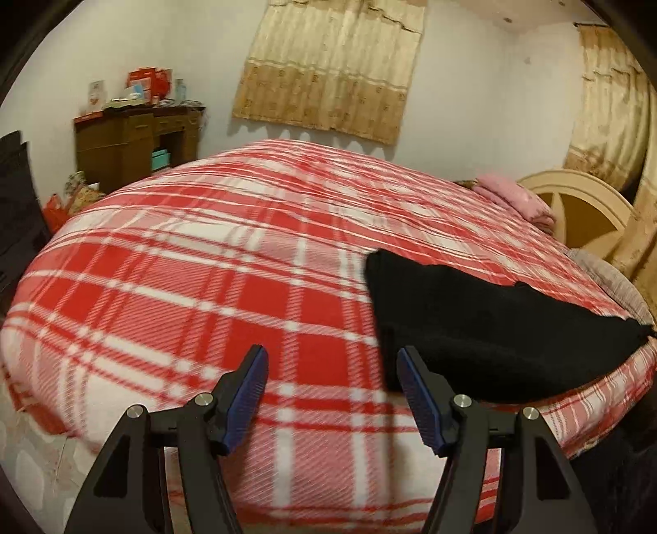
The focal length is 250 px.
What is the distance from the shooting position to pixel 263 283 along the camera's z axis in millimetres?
170

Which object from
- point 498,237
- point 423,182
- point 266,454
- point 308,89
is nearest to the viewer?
point 266,454

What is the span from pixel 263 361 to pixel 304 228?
18.4cm

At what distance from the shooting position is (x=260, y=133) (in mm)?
2031

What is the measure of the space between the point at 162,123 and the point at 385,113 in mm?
1879

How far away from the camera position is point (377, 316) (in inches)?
6.89

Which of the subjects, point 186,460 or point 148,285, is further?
point 148,285

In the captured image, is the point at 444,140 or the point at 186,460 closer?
the point at 186,460

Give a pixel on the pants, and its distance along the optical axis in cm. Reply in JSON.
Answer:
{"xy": [472, 321], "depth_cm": 18.4}

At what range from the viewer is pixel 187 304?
133 mm

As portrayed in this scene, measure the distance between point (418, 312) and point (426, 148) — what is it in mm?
2496

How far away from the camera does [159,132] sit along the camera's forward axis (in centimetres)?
127.4

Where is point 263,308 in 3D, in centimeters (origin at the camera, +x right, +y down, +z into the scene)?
(-4.1, 1.5, 15.0)

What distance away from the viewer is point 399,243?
1.068 feet

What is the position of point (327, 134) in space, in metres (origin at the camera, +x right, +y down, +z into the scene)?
(-0.032, -1.381, 2.081)

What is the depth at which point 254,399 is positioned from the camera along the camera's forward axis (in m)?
0.09

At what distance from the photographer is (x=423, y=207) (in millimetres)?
558

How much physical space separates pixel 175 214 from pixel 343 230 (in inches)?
7.46

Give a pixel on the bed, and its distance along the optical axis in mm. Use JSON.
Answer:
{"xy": [205, 287], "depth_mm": 149}
